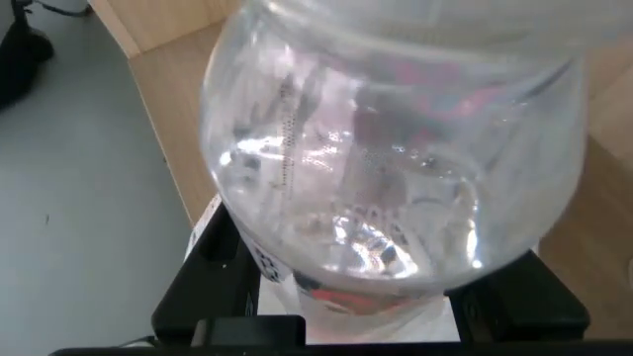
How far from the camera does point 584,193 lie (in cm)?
34.7

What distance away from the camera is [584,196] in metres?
0.346
